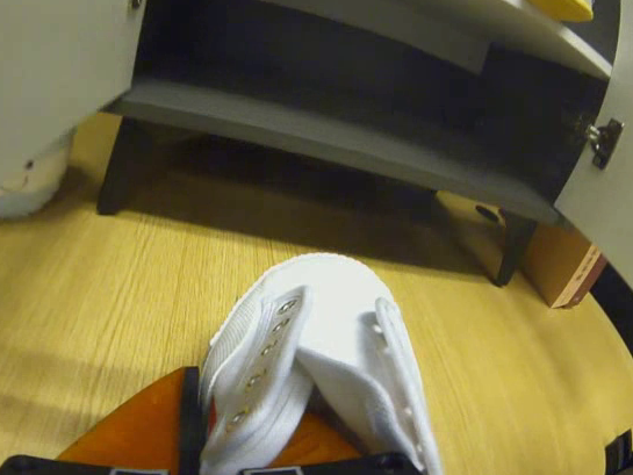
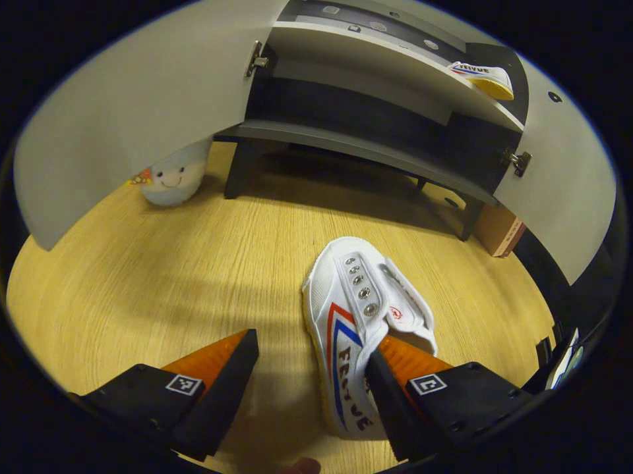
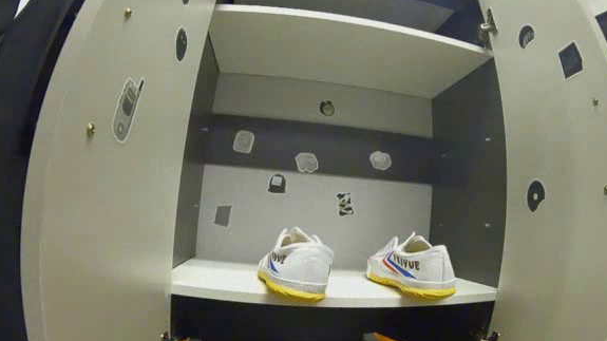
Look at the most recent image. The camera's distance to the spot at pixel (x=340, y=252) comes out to 66.4 centimetres.
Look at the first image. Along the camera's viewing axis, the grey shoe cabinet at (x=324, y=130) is 30.0 centimetres out.
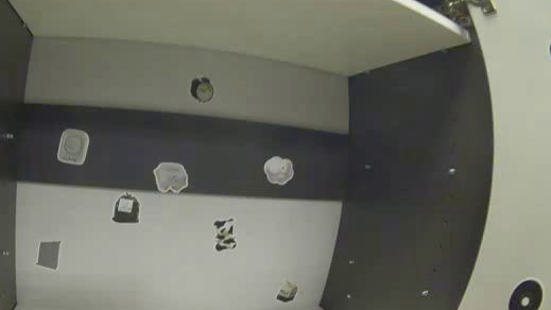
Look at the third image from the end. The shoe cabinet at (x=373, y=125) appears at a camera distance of 46.5 centimetres.
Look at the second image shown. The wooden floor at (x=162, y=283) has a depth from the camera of 15.9 centimetres.
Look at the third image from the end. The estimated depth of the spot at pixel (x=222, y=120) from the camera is 15.8 centimetres.
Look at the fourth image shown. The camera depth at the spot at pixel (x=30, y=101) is 33.6 centimetres.
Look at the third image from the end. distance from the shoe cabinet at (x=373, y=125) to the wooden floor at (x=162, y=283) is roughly 57.3 centimetres
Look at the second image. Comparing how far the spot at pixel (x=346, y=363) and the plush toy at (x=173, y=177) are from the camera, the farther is the plush toy at (x=173, y=177).
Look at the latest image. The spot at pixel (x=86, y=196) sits 37.7 centimetres from the camera.
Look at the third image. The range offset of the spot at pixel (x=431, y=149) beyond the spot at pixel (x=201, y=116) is 13.9 centimetres.
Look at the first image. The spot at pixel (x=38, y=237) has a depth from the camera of 23.1 centimetres.
